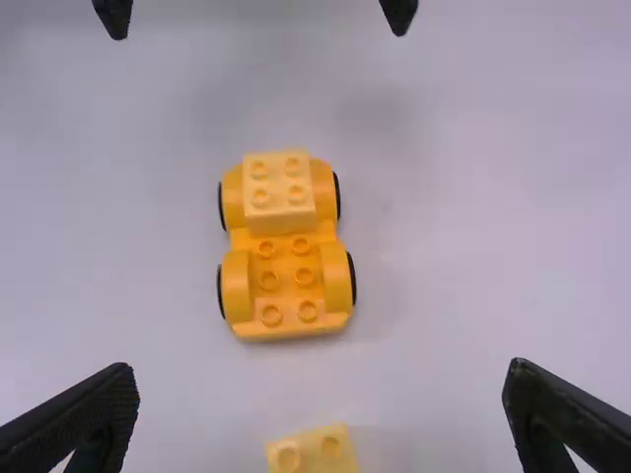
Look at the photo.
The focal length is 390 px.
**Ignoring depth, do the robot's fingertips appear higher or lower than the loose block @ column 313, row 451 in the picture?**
In the picture, the robot's fingertips appear higher than the loose block @ column 313, row 451.

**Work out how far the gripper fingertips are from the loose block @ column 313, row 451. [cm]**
The fingertips are 6.8cm from the loose block @ column 313, row 451.

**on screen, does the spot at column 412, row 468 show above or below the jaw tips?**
The spot at column 412, row 468 appears below the jaw tips in the image.

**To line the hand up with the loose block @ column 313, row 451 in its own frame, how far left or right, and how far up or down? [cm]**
The alignment correction needed for the loose block @ column 313, row 451 in the gripper's own frame is 0.2cm left and 6.3cm down.

